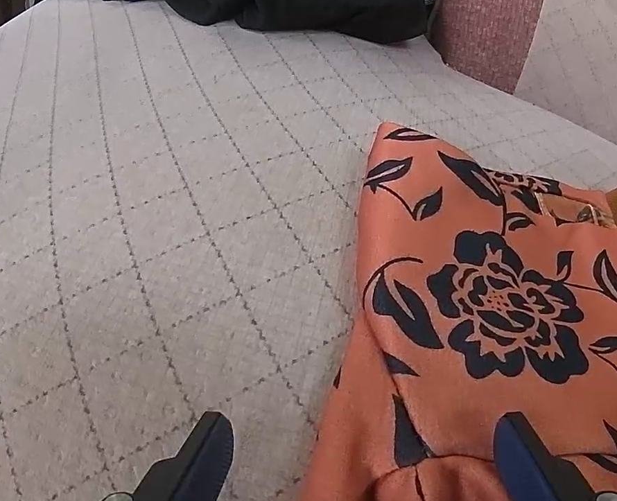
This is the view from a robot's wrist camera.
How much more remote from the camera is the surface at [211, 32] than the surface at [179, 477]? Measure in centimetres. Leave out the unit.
25.6
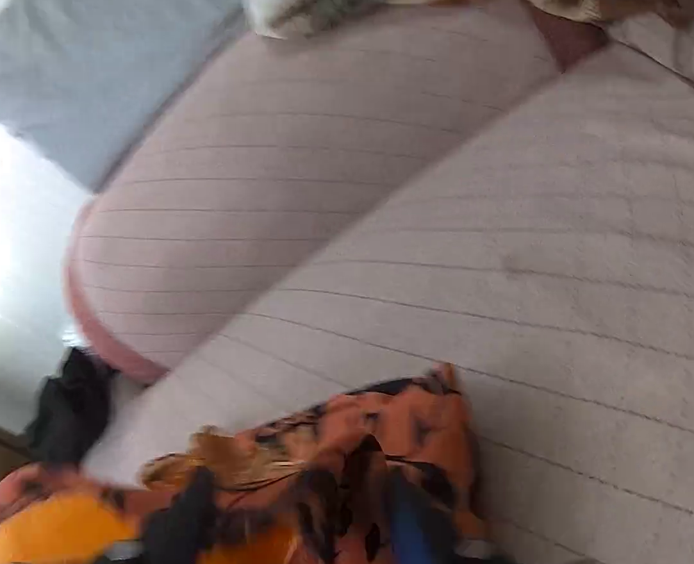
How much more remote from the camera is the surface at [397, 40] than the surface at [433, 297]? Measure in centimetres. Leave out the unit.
5.6
